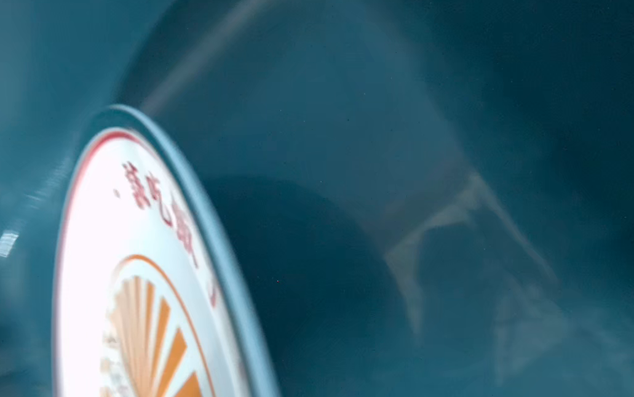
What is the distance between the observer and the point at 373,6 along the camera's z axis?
5.15 inches

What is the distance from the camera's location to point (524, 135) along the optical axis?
0.118m

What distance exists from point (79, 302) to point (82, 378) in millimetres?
30

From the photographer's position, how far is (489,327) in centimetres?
12.1

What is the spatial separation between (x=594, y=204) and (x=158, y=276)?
0.354 ft

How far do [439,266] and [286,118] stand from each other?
64mm

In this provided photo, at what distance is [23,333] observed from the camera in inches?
6.72

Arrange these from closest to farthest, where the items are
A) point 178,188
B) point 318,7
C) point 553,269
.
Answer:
point 178,188, point 553,269, point 318,7

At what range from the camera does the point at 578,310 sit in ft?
0.372

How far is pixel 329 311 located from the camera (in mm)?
134

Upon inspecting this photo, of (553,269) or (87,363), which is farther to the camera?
(87,363)

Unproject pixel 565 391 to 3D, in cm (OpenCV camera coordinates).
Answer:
(6.1, 4.6, 11.5)

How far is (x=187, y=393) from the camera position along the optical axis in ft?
0.305

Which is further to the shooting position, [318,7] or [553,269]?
[318,7]

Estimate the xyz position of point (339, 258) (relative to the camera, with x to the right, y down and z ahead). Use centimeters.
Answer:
(0.6, 1.8, 13.4)

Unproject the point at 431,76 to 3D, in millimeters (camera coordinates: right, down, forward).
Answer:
(29, -30, 125)

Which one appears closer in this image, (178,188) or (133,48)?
(178,188)

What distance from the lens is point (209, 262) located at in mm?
70

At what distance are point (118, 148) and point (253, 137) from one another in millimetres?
49

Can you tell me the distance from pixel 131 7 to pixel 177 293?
0.284 ft

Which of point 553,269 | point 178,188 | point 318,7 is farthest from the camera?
point 318,7

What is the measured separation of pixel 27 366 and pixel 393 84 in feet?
0.631

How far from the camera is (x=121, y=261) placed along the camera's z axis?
126 millimetres
